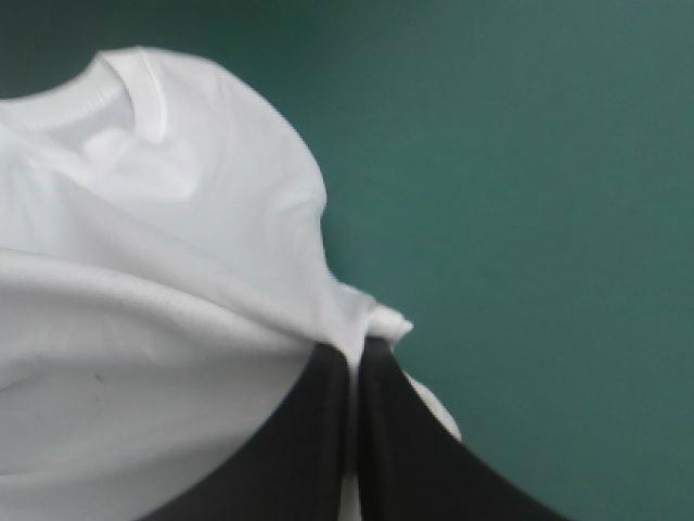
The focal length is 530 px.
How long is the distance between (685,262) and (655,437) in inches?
4.27

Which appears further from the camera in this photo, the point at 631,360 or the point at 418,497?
the point at 631,360

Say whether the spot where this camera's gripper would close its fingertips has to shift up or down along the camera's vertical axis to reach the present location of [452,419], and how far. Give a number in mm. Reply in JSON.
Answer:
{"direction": "down", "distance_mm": 72}

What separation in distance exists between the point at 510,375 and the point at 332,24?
265mm

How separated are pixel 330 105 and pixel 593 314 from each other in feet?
0.711

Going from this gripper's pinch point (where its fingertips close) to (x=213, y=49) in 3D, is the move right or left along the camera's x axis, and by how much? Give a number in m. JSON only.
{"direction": "left", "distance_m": 0.095}

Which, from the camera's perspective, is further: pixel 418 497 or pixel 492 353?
pixel 492 353

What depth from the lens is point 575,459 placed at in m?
0.312

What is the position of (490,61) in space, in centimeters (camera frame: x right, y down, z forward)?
(10.0, -12.0, 37.3)

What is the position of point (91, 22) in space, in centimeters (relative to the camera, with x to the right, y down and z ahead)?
(-18.3, -15.3, 38.9)

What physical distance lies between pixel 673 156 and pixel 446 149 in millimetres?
147

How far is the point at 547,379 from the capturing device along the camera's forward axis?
324mm

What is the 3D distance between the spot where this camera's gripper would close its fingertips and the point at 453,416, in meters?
0.222

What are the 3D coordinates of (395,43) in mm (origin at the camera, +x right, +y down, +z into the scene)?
(35, -134, 378)

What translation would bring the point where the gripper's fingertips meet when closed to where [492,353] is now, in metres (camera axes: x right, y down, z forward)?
(0.089, 0.040, 0.206)

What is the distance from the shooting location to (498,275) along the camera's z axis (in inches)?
13.37

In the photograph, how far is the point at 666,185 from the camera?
34.9cm

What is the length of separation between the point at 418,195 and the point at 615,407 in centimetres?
17.2

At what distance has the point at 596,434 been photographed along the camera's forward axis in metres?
0.315

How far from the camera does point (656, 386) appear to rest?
320 millimetres

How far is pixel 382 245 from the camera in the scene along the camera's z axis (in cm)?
34.6

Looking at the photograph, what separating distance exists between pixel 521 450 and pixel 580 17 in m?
0.291

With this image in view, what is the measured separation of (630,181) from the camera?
0.350m

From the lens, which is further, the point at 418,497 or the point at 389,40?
the point at 389,40

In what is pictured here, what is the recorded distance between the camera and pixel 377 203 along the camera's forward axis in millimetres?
352
